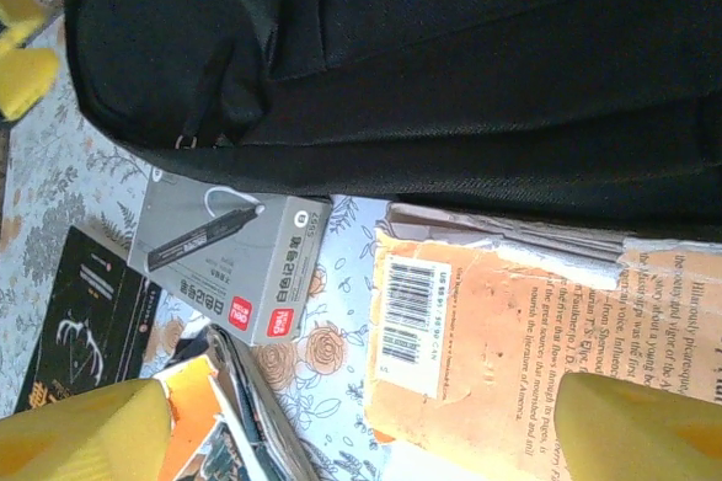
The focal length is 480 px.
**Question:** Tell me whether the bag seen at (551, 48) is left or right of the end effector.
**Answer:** right

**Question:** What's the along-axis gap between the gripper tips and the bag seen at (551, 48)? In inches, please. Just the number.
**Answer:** 3

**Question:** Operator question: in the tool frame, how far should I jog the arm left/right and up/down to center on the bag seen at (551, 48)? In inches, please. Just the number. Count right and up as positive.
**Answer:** [2, 2]

